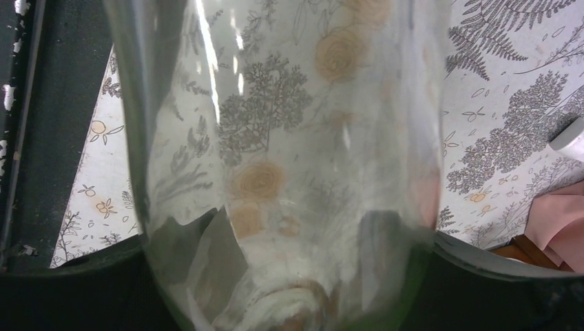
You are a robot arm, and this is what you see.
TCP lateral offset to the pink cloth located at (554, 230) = Right by 0.270 m.
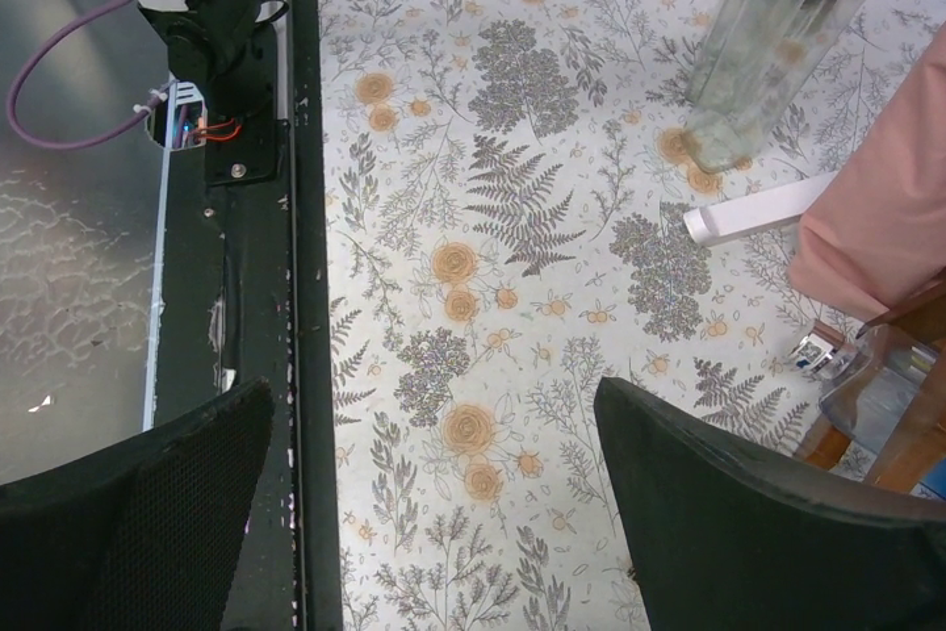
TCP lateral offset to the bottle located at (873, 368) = Right by 0.278 m.
